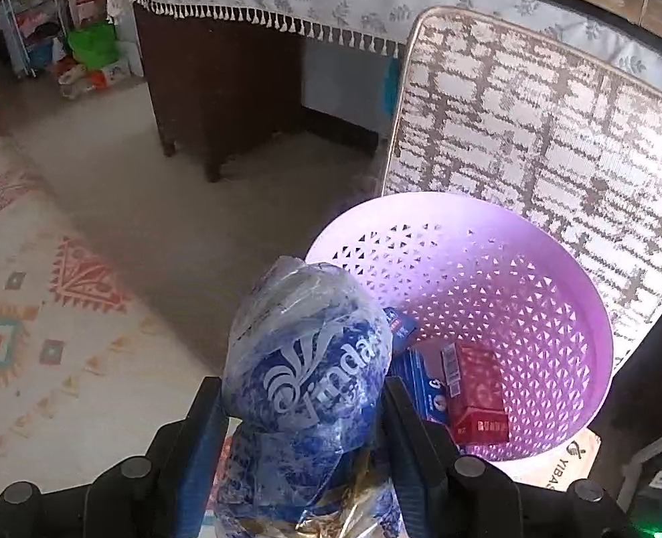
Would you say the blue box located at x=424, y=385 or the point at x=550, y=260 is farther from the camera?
blue box located at x=424, y=385
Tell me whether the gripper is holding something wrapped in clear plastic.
Yes, it is.
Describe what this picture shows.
A black gripper holds a plastic-wrapped blue Vinda package in front of a purple perforated basket containing red and blue boxes, with a patterned mat on the left and a cloth-covered dark wooden piece of furniture behind.
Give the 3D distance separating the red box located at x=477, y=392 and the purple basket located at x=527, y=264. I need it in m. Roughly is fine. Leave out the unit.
0.11
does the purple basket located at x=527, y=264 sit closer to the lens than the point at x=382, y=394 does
Nope.
